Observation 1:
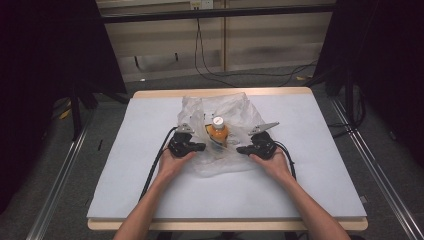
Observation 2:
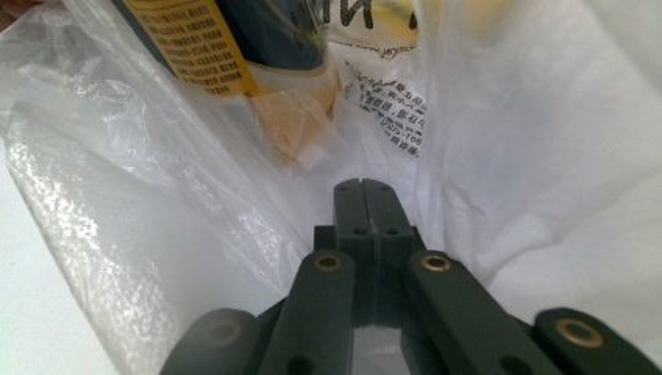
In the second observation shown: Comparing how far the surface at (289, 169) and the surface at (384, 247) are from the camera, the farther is the surface at (289, 169).
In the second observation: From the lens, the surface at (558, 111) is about 14.5 centimeters away.
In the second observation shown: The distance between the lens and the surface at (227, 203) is 13.5 centimeters.
